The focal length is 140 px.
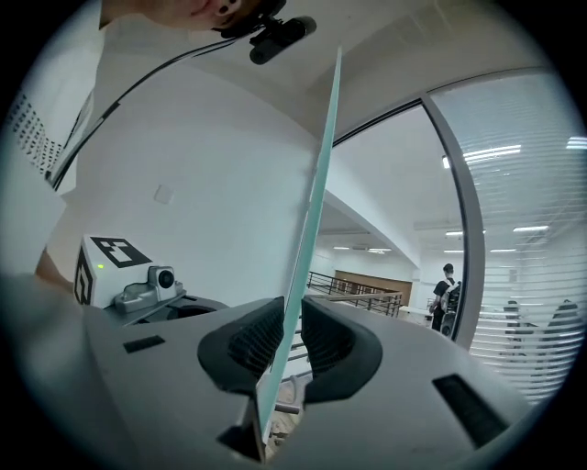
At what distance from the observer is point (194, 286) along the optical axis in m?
0.613

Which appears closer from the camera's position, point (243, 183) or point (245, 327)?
point (245, 327)

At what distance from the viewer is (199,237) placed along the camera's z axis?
2.035 ft

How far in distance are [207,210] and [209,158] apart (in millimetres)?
280

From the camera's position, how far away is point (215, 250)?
0.670m

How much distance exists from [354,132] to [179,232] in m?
1.215

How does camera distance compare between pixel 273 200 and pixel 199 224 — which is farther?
pixel 273 200

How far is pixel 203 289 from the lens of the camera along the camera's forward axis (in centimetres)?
63.8

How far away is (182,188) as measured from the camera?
555mm

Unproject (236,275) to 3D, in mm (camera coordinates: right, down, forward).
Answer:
(-331, 246, 736)

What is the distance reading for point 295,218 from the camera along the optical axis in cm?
92.5

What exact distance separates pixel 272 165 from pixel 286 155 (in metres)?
0.134

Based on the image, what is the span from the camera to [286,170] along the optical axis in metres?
0.864

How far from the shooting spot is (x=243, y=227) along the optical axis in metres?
0.744

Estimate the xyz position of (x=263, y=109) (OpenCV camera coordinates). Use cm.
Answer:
(-20.3, -81.7, 73.0)

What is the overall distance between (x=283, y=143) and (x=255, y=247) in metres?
0.703

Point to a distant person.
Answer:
[446, 295]

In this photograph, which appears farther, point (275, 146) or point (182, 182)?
point (275, 146)
